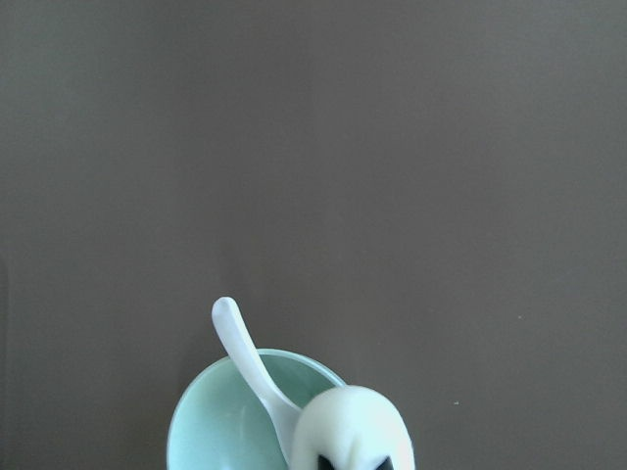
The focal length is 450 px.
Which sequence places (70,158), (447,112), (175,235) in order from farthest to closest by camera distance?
(70,158)
(175,235)
(447,112)

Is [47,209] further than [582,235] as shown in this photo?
Yes

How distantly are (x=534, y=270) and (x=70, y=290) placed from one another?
355mm

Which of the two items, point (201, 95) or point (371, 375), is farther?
point (201, 95)

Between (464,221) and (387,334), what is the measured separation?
0.091 meters

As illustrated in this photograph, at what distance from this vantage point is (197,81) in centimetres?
36.3

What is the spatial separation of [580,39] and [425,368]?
23.7cm

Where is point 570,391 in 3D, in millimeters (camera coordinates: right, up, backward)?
(156, -96, -276)

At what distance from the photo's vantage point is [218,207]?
348 mm

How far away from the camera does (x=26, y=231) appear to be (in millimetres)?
394

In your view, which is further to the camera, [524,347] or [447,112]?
[447,112]

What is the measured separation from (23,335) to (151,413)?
0.139m

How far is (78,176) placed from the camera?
38.5cm

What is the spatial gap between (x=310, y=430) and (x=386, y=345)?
0.152 m

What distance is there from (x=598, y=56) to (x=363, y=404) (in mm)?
272

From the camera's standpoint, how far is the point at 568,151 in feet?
0.948

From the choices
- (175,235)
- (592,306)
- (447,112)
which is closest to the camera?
(592,306)

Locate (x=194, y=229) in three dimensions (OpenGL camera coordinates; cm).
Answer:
(-9.3, 0.3, -35.1)

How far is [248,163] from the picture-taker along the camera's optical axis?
34.5 centimetres

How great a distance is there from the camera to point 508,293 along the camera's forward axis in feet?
0.951

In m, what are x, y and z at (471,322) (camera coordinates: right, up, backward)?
(0.102, -0.058, -0.294)

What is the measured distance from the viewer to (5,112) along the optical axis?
1.355 ft

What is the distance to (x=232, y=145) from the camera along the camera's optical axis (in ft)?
1.147
